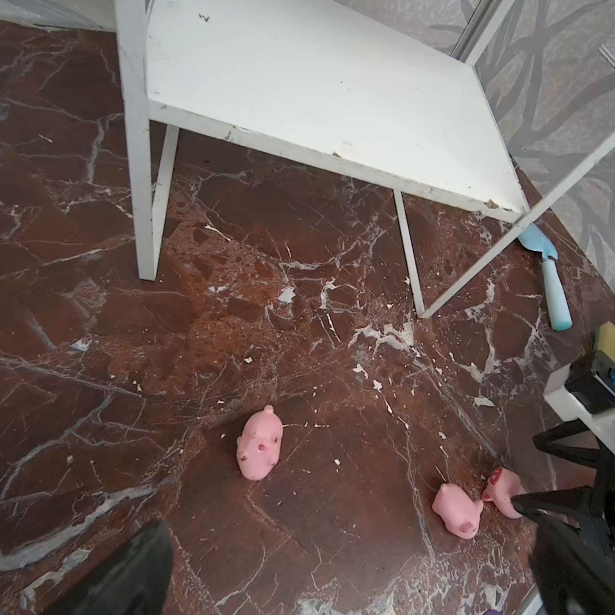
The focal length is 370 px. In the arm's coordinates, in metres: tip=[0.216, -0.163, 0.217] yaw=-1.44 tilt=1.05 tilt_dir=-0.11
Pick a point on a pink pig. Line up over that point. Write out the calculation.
Pink pig: pixel (263, 428)
Spot straight below the gripper: (230, 559)
Offset right in the image ~ 0.006 m
Offset up in the image ~ 0.078 m
Image right, in the arm's axes = (cos(yaw), sin(yaw)) = (cos(-1.44), sin(-1.44)) = (0.130, -0.991)
Image up, in the arm's axes = (-sin(yaw), cos(yaw)) = (0.991, 0.130)
Move = offset right * image right + offset up * image up = 0.006 * (0.130, -0.991) + 0.078 * (0.991, 0.130) = (0.078, 0.004) m
Target = tip + move = (0.216, -0.163) + (0.078, 0.004) = (0.294, -0.159) m
Distance to move = sqrt(0.078**2 + 0.004**2) = 0.078 m
Lined up to begin with (within 0.02 m)? 0.078 >= 0.02, so no
